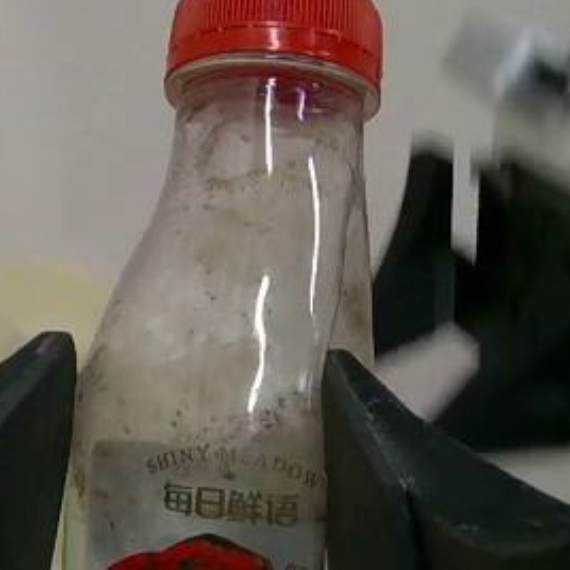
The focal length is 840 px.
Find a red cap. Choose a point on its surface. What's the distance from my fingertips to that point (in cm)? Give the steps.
Where the fingertips would meet: pixel (193, 367), depth ≈ 14.9 cm
Red cap: pixel (258, 9), depth ≈ 14.1 cm
Ahead = object depth - fingertip depth = 14.1 - 14.9 = -0.8 cm
Right of the fingertips ≈ 1.1 cm
Down from the fingertips ≈ -6.1 cm
Distance = √(ahead² + right² + down²) = √((-0.8)² + 1.1² + (-6.1)²) = 6.2 cm
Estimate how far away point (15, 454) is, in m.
0.109
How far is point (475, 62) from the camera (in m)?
0.323
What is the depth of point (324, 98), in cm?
14.4
